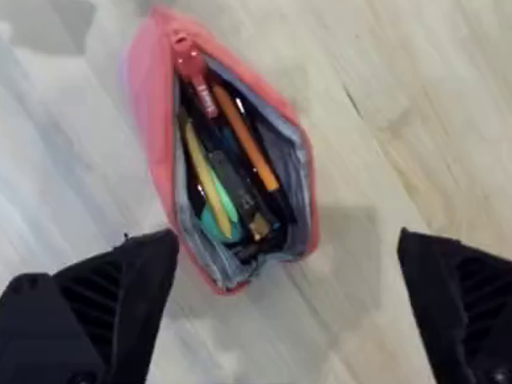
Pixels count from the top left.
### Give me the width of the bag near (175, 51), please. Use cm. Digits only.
10.6

